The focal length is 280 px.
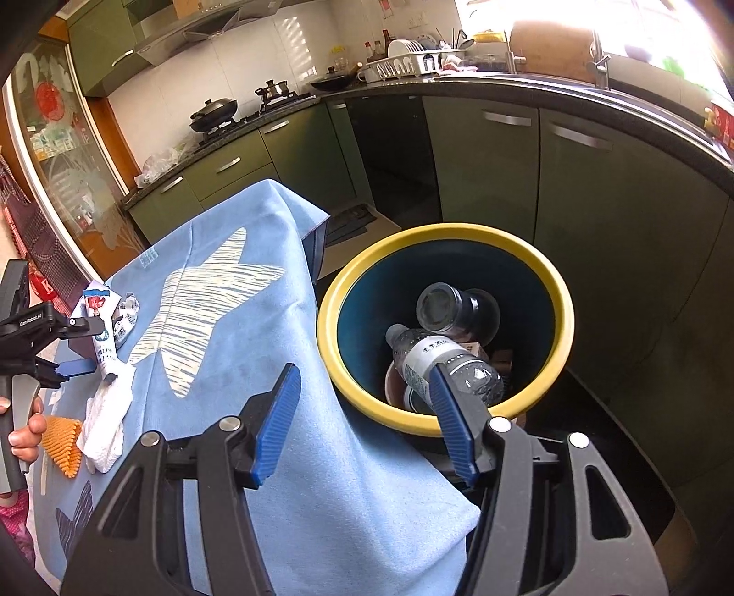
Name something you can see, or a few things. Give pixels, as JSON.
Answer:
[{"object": "clear jar", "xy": [454, 307]}, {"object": "clear plastic bottle", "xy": [441, 362]}]

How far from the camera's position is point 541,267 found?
235 mm

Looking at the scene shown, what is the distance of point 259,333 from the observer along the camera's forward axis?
204 mm

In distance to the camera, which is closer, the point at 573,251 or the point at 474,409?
the point at 474,409

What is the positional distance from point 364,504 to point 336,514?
0.049ft

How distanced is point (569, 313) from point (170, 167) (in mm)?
1910

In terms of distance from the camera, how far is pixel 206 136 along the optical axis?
1308 mm

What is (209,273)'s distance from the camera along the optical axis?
11.80 inches

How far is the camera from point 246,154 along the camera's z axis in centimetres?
128.3

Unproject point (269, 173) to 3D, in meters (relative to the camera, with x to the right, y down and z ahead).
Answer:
(-0.529, -0.714, 1.404)

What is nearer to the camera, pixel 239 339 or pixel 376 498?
pixel 376 498

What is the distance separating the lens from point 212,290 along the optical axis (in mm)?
269

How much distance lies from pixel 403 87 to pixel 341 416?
917 mm

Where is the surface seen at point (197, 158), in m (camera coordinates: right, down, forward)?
(-0.888, -0.762, 1.173)

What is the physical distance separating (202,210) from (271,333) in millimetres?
1515

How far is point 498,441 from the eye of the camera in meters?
0.068

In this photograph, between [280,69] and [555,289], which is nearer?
[555,289]

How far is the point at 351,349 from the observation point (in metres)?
0.293
